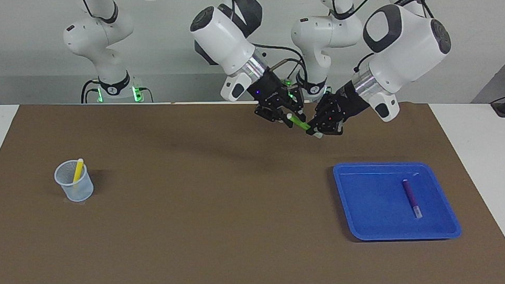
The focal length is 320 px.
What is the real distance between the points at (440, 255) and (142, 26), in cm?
158.7
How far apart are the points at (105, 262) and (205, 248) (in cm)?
27.5
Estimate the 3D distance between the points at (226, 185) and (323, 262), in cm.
36.3
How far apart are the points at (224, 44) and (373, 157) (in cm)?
71.0
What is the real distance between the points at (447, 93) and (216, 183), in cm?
195.7
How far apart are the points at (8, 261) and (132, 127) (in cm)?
55.8
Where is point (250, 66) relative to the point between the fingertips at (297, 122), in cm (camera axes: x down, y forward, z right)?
-10.5, -13.1, -13.6
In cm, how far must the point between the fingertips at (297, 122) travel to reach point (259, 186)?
27.2
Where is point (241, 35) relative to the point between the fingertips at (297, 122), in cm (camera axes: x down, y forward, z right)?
-16.8, -14.6, -15.8
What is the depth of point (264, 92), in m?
0.75
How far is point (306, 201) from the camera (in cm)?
100.4
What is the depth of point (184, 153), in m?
1.10
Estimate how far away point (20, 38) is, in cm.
167.3
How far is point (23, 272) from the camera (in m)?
0.86
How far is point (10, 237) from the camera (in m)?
0.92
